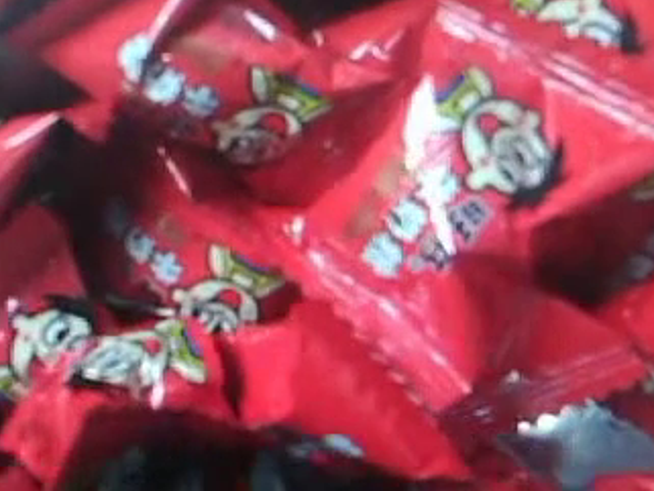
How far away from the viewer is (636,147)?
0.366 feet

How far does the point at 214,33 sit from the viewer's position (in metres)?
0.11

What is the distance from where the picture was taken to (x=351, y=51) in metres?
0.12

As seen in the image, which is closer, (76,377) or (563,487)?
(76,377)

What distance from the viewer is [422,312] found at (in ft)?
0.36

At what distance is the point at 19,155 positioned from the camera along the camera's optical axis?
110mm

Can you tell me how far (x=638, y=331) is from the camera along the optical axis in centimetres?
12.1

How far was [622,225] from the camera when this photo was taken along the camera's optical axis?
0.392 ft

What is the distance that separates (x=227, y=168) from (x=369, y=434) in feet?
0.12

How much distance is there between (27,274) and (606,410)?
75mm

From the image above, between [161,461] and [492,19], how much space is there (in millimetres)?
62

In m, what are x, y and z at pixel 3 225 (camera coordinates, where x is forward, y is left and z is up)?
(0.114, 0.038, 0.002)

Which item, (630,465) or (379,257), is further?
(630,465)

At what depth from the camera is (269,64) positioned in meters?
0.11

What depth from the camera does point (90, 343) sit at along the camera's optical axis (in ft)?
0.37

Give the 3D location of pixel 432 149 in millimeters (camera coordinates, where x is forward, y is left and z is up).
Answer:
(108, -11, 10)

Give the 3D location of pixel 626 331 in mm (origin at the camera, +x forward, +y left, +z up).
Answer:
(122, -35, -10)

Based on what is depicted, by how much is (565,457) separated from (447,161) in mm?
46

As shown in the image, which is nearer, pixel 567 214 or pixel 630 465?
pixel 567 214

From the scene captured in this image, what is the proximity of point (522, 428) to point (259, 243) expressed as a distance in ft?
0.13
